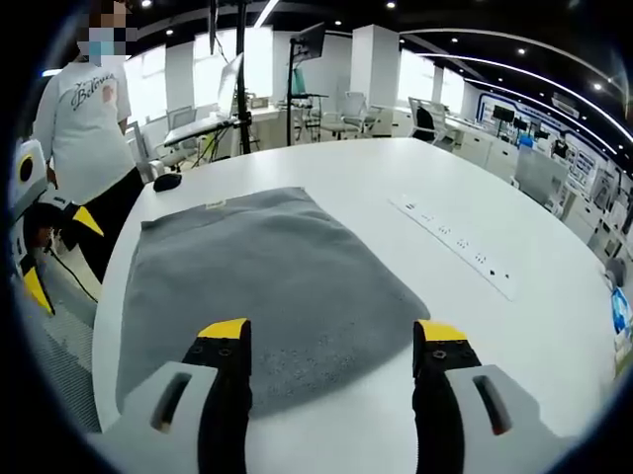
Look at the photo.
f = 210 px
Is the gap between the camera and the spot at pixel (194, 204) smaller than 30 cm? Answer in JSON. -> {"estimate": false}
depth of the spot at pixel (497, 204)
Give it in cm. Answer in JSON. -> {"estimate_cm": 41.8}
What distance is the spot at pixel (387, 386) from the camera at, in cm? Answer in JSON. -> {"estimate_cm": 14.0}
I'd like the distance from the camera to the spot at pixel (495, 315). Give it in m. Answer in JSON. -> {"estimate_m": 0.185}
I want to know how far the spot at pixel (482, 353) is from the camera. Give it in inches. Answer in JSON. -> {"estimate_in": 5.9}
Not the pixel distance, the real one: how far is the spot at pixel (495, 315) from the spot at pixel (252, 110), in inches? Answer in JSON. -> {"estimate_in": 117.2}
